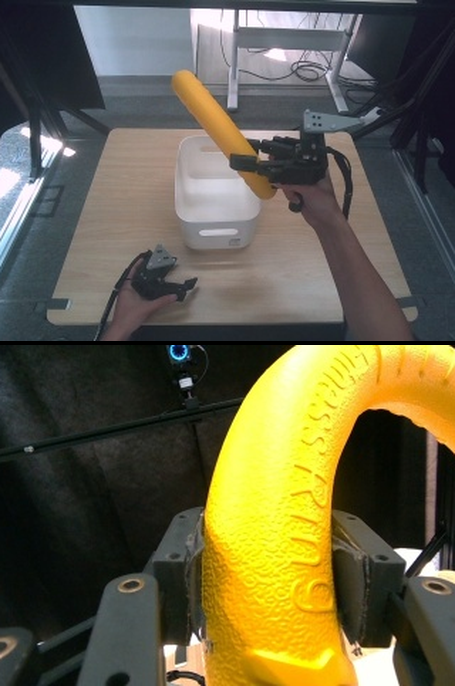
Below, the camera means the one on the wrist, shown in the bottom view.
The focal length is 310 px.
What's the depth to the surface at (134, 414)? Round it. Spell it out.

One hundred ten centimetres

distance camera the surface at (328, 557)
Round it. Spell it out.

Eight centimetres

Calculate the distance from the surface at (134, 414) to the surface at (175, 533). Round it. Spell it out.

One hundred twelve centimetres

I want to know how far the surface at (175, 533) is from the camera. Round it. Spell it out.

Nine centimetres

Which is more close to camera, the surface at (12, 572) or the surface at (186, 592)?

The surface at (186, 592)

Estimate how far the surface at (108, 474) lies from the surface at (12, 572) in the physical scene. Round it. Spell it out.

Fifty-seven centimetres

